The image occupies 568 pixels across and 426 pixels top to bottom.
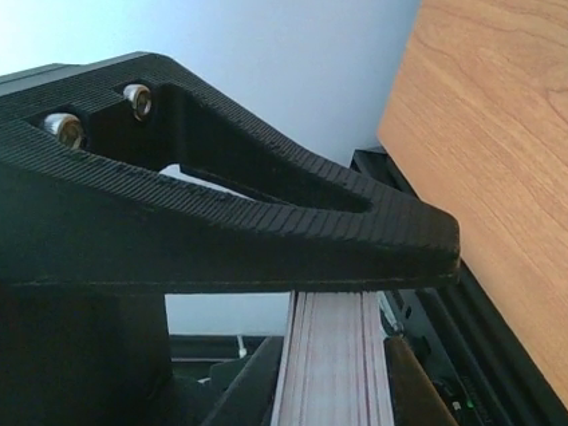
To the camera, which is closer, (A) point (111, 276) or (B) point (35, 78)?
(A) point (111, 276)

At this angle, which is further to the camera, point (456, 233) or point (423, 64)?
point (423, 64)

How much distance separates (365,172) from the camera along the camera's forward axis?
0.514 meters

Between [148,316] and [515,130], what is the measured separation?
0.782ft

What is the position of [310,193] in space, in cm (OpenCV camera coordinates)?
(0.5, -0.4, 9.6)

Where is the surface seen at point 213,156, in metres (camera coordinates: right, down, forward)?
(-0.014, -0.012, 0.108)

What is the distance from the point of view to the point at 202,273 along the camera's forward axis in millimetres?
73

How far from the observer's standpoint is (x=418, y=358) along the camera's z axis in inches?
14.12

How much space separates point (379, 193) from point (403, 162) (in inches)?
13.53

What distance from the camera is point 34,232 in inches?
2.68

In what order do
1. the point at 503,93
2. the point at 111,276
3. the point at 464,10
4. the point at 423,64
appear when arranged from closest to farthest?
the point at 111,276 < the point at 503,93 < the point at 464,10 < the point at 423,64

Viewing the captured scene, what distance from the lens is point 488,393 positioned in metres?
0.295

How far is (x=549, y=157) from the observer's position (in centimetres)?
26.3

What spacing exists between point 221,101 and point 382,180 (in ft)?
1.274

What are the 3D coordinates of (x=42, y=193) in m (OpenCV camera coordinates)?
(-0.030, -0.002, 0.067)

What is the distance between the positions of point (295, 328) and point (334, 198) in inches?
1.06

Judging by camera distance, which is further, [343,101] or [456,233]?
[343,101]

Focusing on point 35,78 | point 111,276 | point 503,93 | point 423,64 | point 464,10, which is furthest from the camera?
point 423,64

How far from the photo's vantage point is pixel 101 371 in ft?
0.414

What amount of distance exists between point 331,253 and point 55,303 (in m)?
0.062

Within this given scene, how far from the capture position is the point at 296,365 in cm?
6.8

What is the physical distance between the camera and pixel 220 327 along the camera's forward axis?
0.687m
